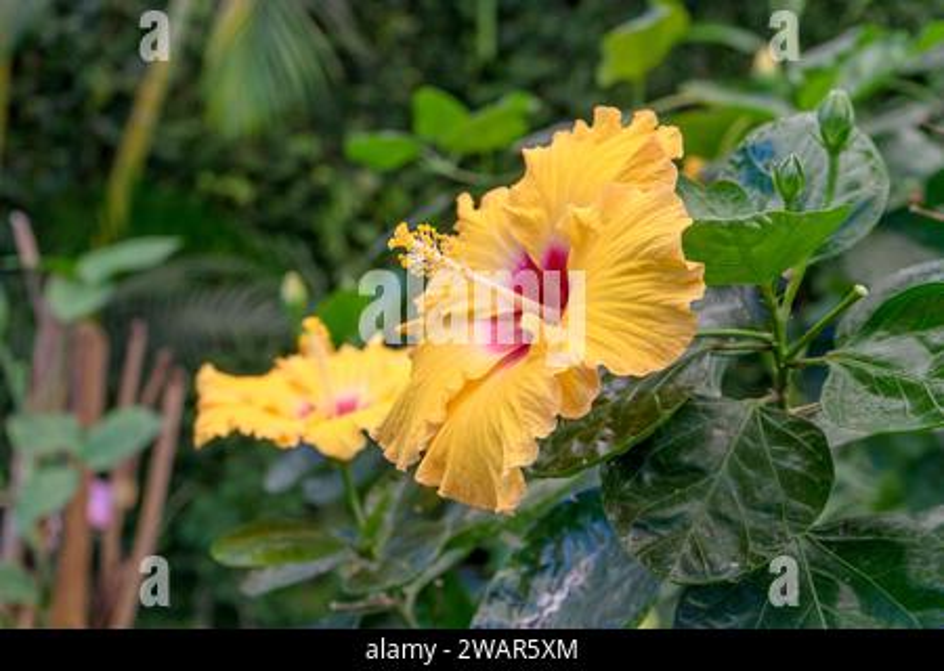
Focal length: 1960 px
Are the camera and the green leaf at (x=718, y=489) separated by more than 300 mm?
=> Yes
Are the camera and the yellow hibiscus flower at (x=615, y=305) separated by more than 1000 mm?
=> No
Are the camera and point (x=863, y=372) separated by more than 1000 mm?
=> No
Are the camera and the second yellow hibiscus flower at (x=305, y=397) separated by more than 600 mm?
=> Yes
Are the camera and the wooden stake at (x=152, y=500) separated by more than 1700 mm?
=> No
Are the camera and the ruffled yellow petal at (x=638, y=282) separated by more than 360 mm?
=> Yes
